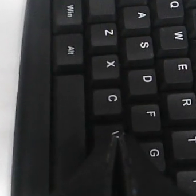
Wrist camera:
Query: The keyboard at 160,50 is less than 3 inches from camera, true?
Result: no
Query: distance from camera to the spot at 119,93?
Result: The camera is 5.7 inches from the spot at 119,93.
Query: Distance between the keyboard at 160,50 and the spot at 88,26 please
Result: Roughly 1.7 inches in a straight line.
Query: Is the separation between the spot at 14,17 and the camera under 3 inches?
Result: no
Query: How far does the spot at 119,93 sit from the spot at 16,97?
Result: Looks like 2.5 inches.
